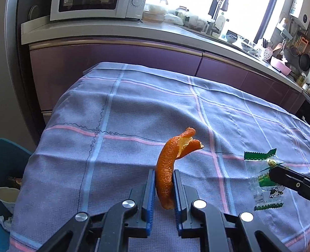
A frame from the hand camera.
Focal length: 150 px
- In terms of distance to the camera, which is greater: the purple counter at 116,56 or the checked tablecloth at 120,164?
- The purple counter.
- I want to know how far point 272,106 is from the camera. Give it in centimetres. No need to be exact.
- 42 centimetres.
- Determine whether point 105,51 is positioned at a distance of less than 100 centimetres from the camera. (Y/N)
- Y.
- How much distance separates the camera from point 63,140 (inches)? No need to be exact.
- 7 inches.
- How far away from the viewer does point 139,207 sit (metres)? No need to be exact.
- 0.08 metres.
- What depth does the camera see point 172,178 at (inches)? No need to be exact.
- 5 inches.
